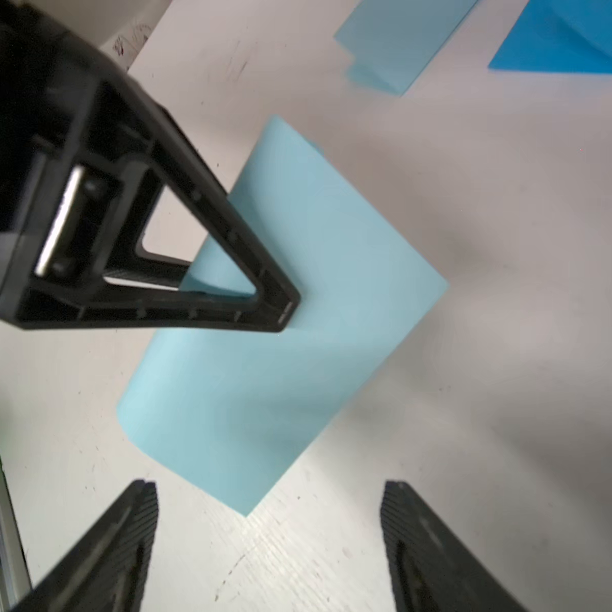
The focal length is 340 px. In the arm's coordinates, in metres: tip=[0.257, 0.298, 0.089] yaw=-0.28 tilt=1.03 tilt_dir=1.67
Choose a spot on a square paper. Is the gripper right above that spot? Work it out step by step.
Square paper: at (273, 345)
Going straight down, the gripper lands at: (360, 495)
Gap right in the picture ≈ -0.002 m
Gap up in the picture ≈ 0.045 m
Picture right, in the arm's axes = (cos(yaw), sin(yaw)) = (cos(-0.28), sin(-0.28)) = (0.961, -0.276)
Picture up, in the arm's axes = (-sin(yaw), cos(yaw)) = (0.276, 0.961)
Move = gap right * picture right + gap up * picture up = -0.002 * (0.961, -0.276) + 0.045 * (0.276, 0.961) = (0.010, 0.044) m
Goal = tip + move = (0.257, 0.298) + (0.010, 0.044) = (0.267, 0.342) m
Length of the move = sqrt(0.010^2 + 0.044^2) = 0.045 m
Lined up (within 0.02 m)? 0.045 >= 0.02, so no
